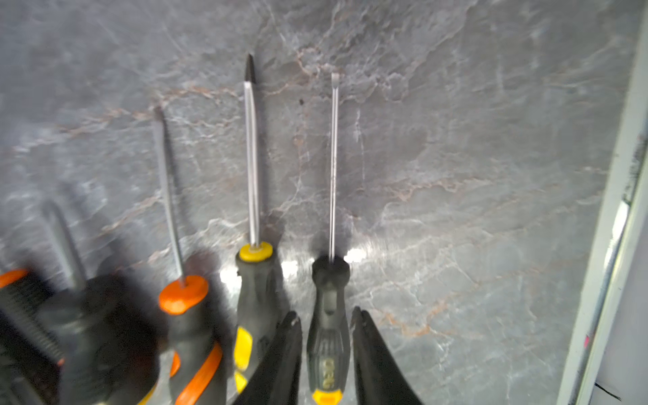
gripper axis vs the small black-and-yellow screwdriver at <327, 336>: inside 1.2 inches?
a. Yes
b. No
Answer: a
